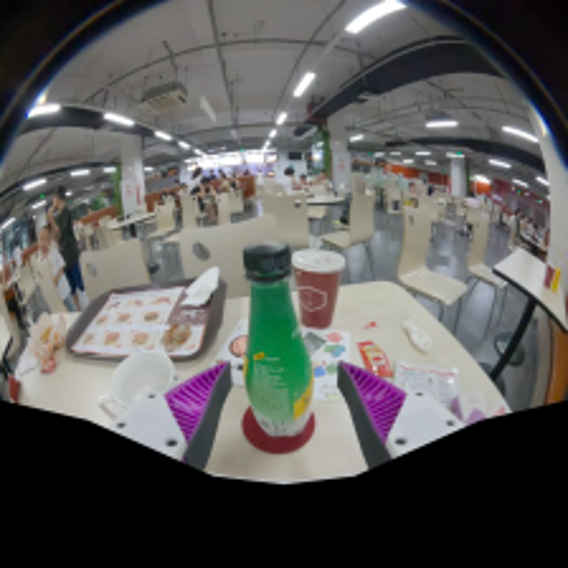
<question>Tell me how far into the scene the tray at pixel (140, 323) sits, measured from the camera.</question>
<answer>40 cm</answer>
<question>Compute the depth of point (313, 264) in camera coordinates.</question>
<answer>35 cm</answer>
<question>what is distance of point (437, 242) to the camera</question>
<answer>335 cm</answer>
<question>is there a red round disc here
Return a boolean.</question>
<answer>true</answer>
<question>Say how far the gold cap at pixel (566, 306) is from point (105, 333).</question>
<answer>I don't see any gold cap in this image.</answer>
<question>Where in the image do you see the red paper cup, and how far from the camera (in centimeters)?</question>
<answer>(318, 285), 35 cm</answer>
<question>Locate the green plastic bottle and estimate the distance from the camera (centimeters).</question>
<answer>(275, 356), 13 cm</answer>
